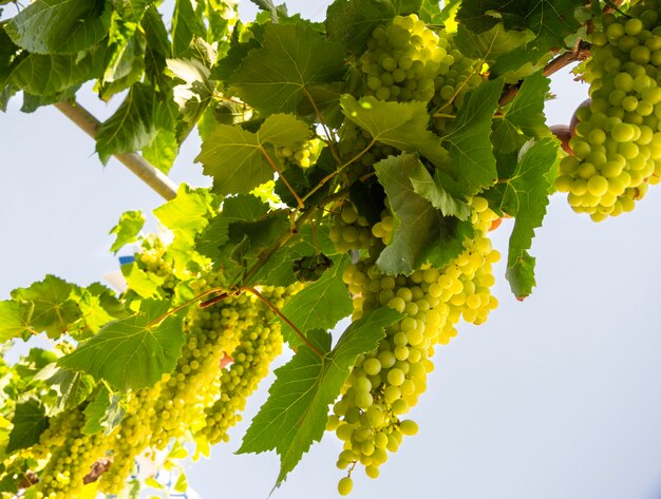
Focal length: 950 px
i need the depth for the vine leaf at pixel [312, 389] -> It's about 0.831 m away.
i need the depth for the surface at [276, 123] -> It's about 0.861 m away.
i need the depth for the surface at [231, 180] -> It's about 0.947 m away.
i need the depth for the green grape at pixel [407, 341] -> It's about 0.791 m away.
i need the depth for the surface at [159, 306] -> It's about 1.027 m away.
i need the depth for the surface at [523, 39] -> It's about 0.888 m away.
